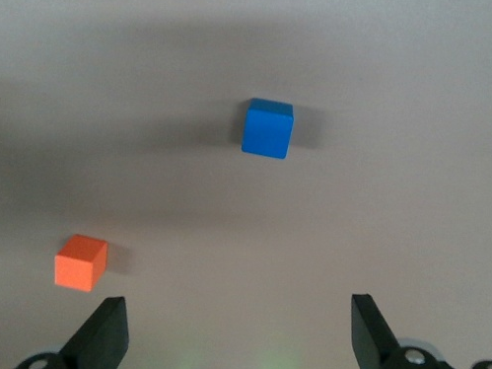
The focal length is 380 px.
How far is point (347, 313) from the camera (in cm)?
56.0
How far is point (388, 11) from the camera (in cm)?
39.5
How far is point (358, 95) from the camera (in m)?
0.432
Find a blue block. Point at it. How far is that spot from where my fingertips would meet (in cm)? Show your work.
Where the fingertips would meet: pixel (239, 301), depth ≈ 16.4 cm
Blue block: pixel (269, 118), depth ≈ 40.3 cm
Forward = object depth − fingertip depth = 40.3 − 16.4 = 23.9 cm
Right of the fingertips ≈ 1.6 cm
Down from the fingertips ≈ -10.6 cm
Distance = √(forward² + right² + down²) = √(23.9² + 1.6² + (-10.6)²) = 26.2 cm
